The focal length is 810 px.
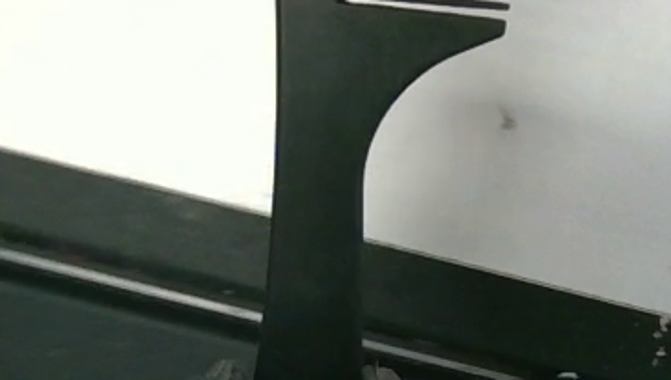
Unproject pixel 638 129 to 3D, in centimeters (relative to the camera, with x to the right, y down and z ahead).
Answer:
(7.2, -1.4, 19.7)

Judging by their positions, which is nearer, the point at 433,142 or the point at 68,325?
the point at 433,142

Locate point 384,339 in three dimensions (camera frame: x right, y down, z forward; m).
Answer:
(0.013, 0.041, 0.220)

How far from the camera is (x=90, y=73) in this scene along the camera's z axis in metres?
0.21

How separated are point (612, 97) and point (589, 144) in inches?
0.47

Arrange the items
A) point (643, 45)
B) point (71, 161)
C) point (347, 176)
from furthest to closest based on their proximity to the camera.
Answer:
point (71, 161) > point (643, 45) > point (347, 176)

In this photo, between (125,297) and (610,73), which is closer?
(610,73)

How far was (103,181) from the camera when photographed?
217 millimetres

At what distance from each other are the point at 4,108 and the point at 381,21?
13.3cm

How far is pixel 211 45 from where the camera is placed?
205 mm

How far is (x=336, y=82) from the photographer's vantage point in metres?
0.12

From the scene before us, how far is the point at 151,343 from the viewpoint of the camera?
0.22m

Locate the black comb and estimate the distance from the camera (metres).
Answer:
(317, 114), 0.121 metres

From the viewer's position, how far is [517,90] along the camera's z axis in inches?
7.80

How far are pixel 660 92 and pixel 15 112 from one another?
0.16 meters

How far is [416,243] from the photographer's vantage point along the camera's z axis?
0.686 feet

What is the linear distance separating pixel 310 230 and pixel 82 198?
11.4 cm

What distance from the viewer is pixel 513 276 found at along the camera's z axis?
20.8 cm
